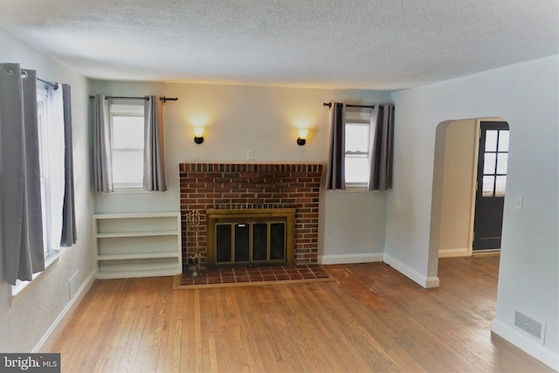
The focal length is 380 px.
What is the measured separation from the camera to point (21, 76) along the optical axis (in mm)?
2287

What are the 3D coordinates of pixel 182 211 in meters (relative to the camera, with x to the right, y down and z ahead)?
(-1.20, 0.31, 4.70)

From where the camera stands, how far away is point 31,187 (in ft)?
7.98

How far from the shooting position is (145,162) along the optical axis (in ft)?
14.5

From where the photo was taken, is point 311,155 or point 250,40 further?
point 311,155

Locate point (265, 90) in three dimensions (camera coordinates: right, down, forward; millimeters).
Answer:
(-182, -1210, 4781)

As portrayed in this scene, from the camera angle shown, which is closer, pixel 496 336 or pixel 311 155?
pixel 496 336

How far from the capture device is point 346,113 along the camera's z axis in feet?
16.3

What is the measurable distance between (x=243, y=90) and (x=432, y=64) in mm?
2335

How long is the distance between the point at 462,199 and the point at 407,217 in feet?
4.19

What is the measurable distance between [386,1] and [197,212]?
350 cm

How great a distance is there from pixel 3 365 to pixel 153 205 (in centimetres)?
251

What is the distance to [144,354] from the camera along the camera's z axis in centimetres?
292

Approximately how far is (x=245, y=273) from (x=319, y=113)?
7.37ft

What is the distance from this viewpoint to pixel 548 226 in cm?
288

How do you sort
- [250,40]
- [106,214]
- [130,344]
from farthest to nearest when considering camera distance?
[106,214] → [130,344] → [250,40]

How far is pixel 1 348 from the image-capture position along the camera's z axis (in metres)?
2.27

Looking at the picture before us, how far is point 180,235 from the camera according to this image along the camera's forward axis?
4.64 meters

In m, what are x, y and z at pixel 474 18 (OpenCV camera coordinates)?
(1.03, -0.88, 2.00)

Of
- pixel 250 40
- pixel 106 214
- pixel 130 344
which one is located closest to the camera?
pixel 250 40

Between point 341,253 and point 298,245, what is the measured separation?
0.64 m

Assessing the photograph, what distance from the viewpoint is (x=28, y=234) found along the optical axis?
237cm

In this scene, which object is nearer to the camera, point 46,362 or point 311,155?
point 46,362
